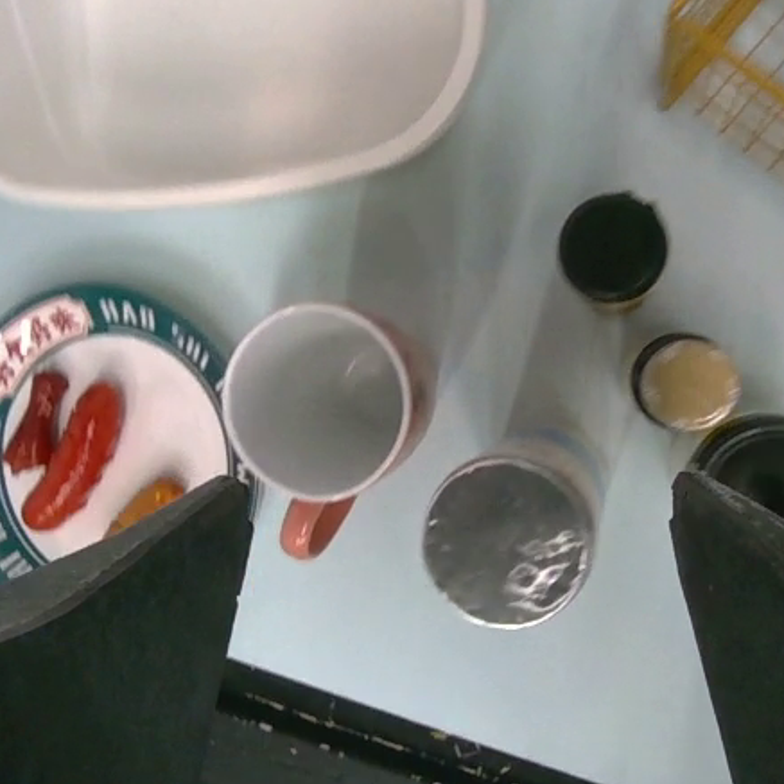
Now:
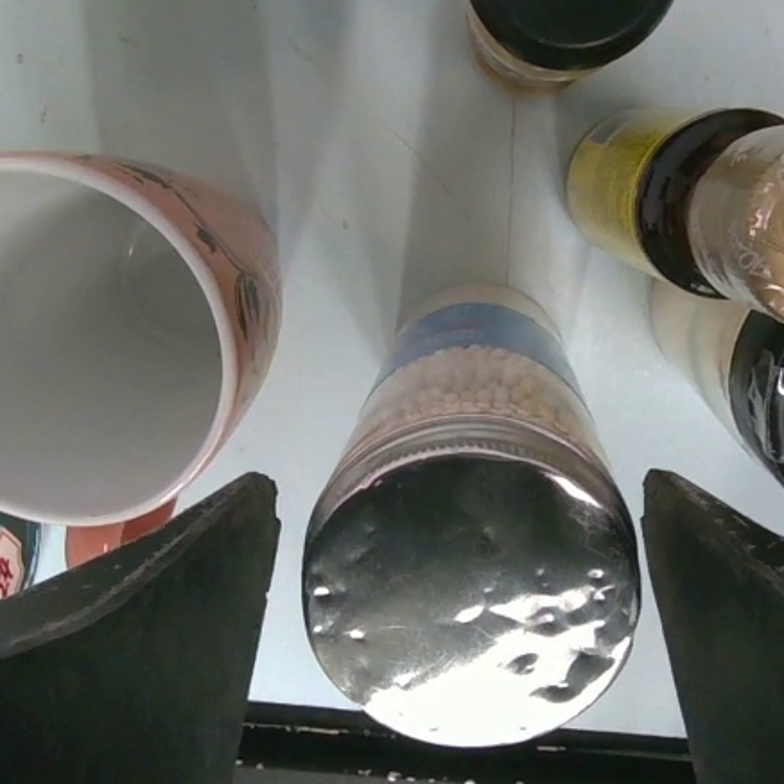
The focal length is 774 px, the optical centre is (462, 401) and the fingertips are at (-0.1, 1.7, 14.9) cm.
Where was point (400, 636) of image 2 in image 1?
[467, 554]
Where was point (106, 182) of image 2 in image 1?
[369, 323]
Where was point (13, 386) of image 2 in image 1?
[282, 424]
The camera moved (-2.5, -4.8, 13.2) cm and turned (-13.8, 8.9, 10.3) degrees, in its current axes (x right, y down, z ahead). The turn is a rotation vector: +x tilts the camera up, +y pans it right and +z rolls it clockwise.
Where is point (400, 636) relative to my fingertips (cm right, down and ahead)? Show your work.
Same point in image 1: (467, 554)
Lens distortion: small
Without the rotation = (467, 554) rotated by (13.8, -8.9, -10.3) degrees = (357, 374)
Shift in y = 374 − 636 = -262 px
Pixels from centre = 374 − 401 = -27 px
Depth = (focal length × move down − pixels from centre × move ahead) ÷ shift = (774 × (-4.8) − (-27) × 13.2) ÷ (-262) = (-3715.2 − (-356.4)) ÷ (-262) = -3358.8 ÷ (-262) = 12.8 cm
Right of the camera = (x − centre x) × depth ÷ focal length = (400 − 462) × 12.8 ÷ 774 = -1.0 cm
Down from the camera = (y − centre y) × depth ÷ focal length = (636 − 401) × 12.8 ÷ 774 = 3.9 cm
From the fingertips = (right, down, depth) − fingertips = (-1.0, 3.9, 12.8) − (-0.1, 1.7, 14.9) = (-0.9, 2.2, -2.1) cm
Between the fingers? maybe
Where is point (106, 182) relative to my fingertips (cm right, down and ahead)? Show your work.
Same point in image 1: (369, 323)
Lens distortion: small
Without the rotation = (369, 323) rotated by (13.8, -8.9, -10.3) degrees = (204, 152)
Shift in x = 204 − 106 = 98 px
Pixels from centre = 204 − 462 = -258 px
Depth = (focal length × move right − pixels from centre × move ahead) ÷ shift = (774 × (-2.5) − (-258) × 13.2) ÷ 98 = (-1935 − (-3405.6)) ÷ 98 = 1470.6 ÷ 98 = 15.0 cm
Right of the camera = (x − centre x) × depth ÷ focal length = (106 − 462) × 15.0 ÷ 774 = -6.9 cm
Down from the camera = (y − centre y) × depth ÷ focal length = (182 − 401) × 15.0 ÷ 774 = -4.2 cm
From the fingertips = (right, down, depth) − fingertips = (-6.9, -4.2, 15.0) − (-0.1, 1.7, 14.9) = (-6.8, -5.9, 0.1) cm
Between the fingers? no
